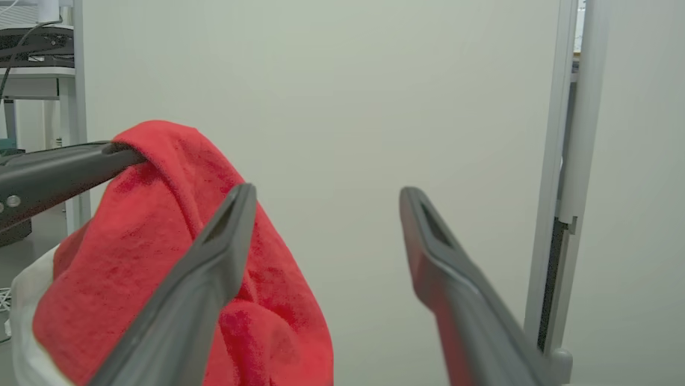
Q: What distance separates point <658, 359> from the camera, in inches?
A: 26.9 inches
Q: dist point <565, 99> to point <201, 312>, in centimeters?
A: 71.5 centimeters
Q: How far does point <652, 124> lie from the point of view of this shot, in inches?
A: 23.9 inches
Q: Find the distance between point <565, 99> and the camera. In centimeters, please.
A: 62.8 centimeters
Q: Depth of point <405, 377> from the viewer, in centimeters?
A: 78.1 centimeters
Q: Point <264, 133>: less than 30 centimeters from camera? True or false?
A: false
